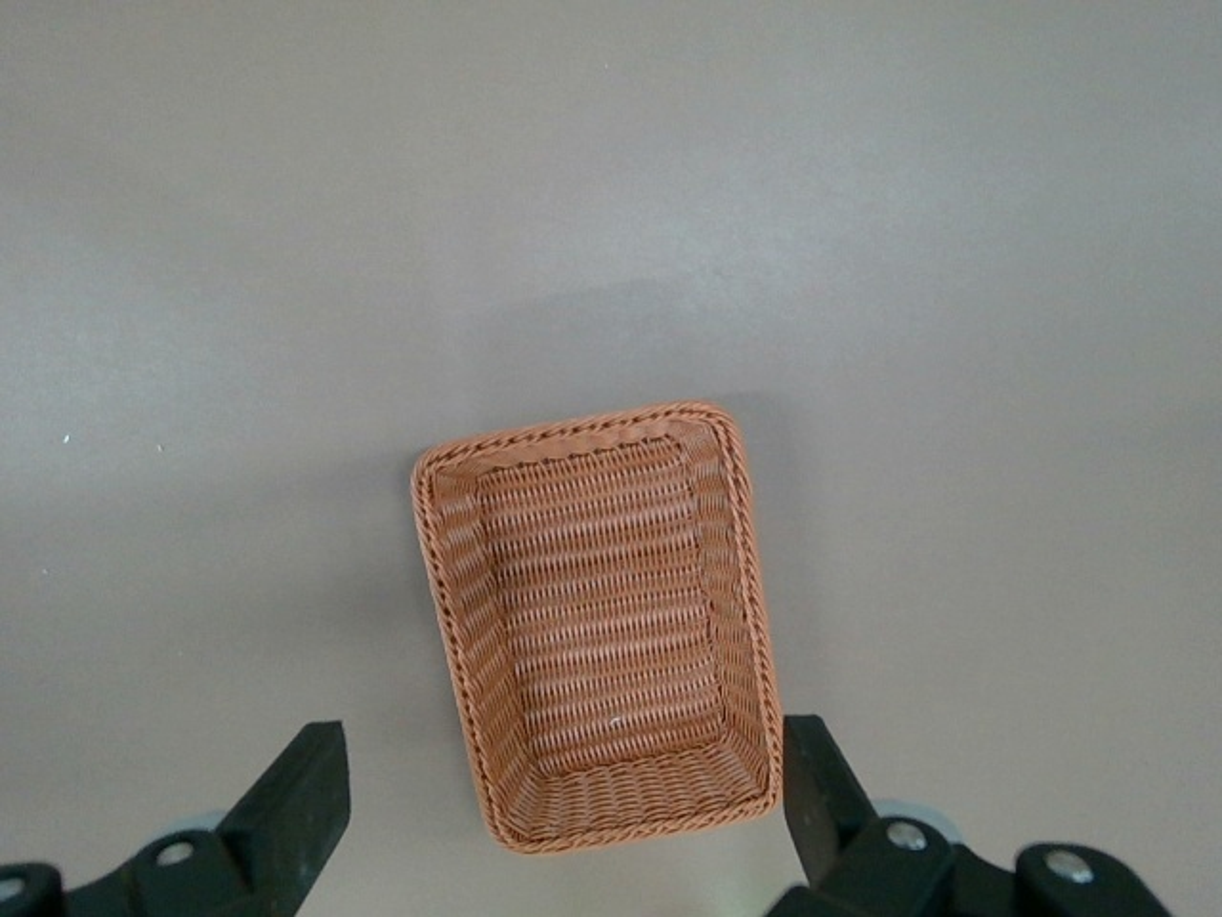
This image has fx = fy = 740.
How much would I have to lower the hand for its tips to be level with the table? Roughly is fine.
The tips are 434 mm up.
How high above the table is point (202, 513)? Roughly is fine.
Its height is 0 mm.
